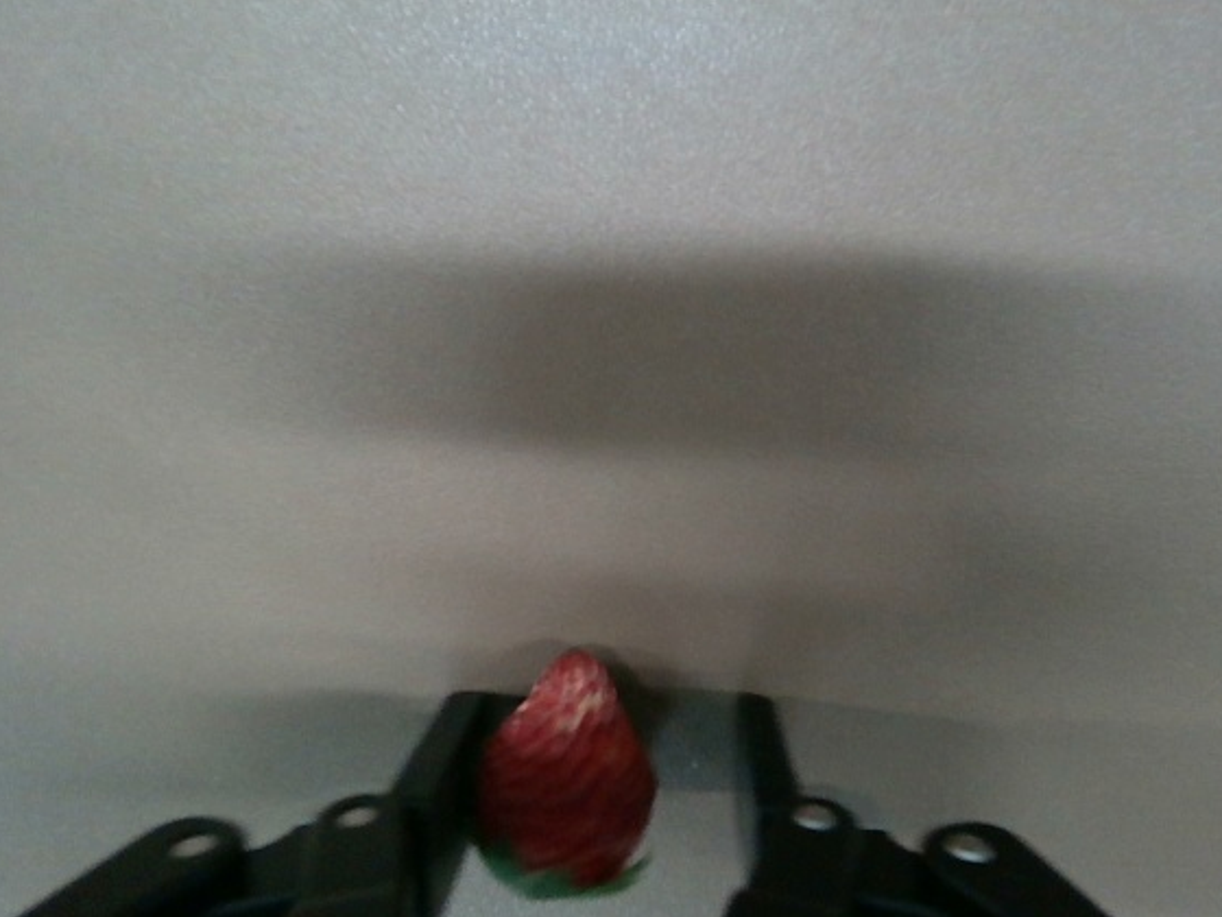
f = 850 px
[INFO] the strawberry at (566, 765) camera distance: 12.4 cm.
[INFO] the strawberry at (566, 765) width (real): 2.7 cm.
